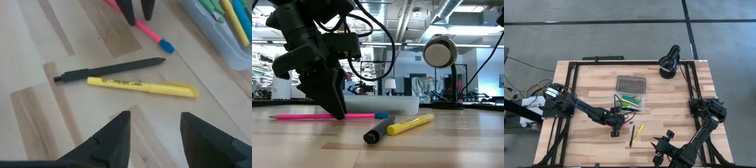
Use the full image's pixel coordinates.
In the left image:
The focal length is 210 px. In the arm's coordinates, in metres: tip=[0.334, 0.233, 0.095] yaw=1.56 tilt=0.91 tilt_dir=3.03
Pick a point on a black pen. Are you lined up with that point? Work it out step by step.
Black pen: pixel (108, 69)
Going straight down, the gripper lands at: (132, 161)
Gap right in the picture: about -0.033 m
Gap up in the picture: about 0.109 m
Picture right, in the arm's axes = (cos(yaw), sin(yaw)) = (cos(1.56), sin(1.56)) = (0.011, 1.000)
Picture up, in the arm's axes = (-sin(yaw), cos(yaw)) = (-1.000, 0.011)
Move = gap right * picture right + gap up * picture up = -0.033 * (0.011, 1.000) + 0.109 * (-1.000, 0.011) = (-0.109, -0.032) m
New position = tip + move = (0.334, 0.233) + (-0.109, -0.032) = (0.225, 0.201) m
Distance to move = sqrt((-0.109)^2 + (-0.032)^2) = 0.114 m
Lined up (within 0.02 m)? 0.114 >= 0.02, so no
